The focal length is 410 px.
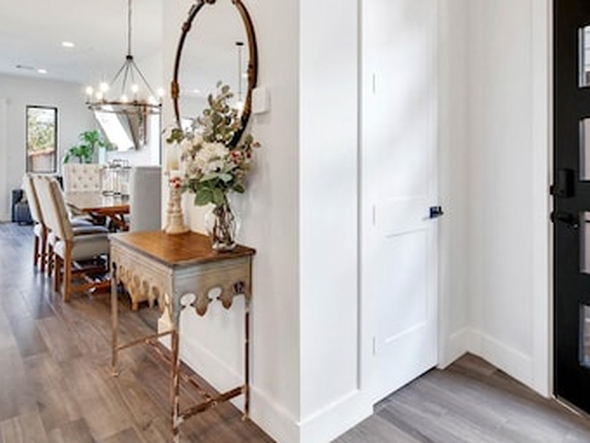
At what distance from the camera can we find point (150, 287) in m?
1.92

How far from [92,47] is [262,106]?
5.50 m

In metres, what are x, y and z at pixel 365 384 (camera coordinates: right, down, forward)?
(0.33, 0.73, 2.00)

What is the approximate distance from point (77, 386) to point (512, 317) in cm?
235

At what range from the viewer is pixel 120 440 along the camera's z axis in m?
1.91

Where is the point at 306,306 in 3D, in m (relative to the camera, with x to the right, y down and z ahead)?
(0.05, 0.33, 1.73)

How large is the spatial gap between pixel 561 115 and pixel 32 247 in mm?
6360

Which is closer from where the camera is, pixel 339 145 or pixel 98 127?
pixel 339 145

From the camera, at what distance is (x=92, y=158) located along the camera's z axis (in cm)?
856

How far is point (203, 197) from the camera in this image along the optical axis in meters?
1.81

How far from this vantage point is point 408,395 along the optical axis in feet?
7.13

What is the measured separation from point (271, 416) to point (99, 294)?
102 inches

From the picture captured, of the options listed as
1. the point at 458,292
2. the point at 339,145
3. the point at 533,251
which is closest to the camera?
the point at 339,145

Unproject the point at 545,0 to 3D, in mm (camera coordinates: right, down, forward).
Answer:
(1250, -1099, 1823)

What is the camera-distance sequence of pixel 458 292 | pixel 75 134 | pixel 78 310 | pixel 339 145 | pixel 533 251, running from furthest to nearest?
1. pixel 75 134
2. pixel 78 310
3. pixel 458 292
4. pixel 533 251
5. pixel 339 145

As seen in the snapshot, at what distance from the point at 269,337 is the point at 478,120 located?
1.69 meters

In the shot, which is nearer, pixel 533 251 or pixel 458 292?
pixel 533 251

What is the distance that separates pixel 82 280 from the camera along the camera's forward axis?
429 cm

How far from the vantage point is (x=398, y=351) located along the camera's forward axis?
7.13 ft

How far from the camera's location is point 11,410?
7.02 feet

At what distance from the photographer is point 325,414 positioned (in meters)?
1.84

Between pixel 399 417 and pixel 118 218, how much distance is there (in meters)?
3.29

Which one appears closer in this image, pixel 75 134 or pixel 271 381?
pixel 271 381
